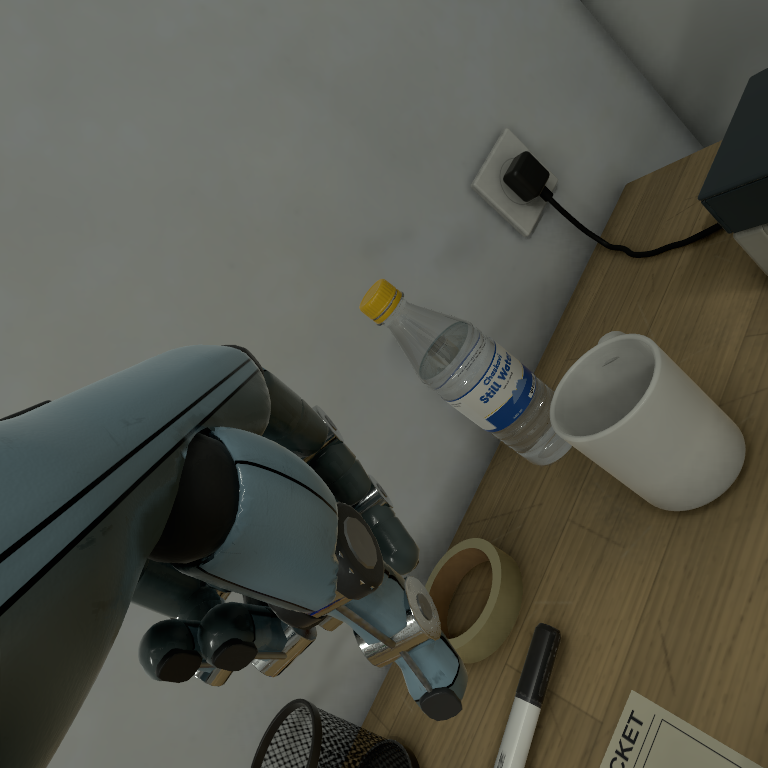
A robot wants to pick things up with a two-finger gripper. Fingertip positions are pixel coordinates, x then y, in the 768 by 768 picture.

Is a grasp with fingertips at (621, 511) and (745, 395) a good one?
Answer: No

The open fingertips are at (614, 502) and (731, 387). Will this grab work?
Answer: No

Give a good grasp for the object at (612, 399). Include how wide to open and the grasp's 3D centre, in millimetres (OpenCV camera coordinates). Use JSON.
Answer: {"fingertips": [[580, 461], [684, 359]], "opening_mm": 90, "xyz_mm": [157, 18, 362]}

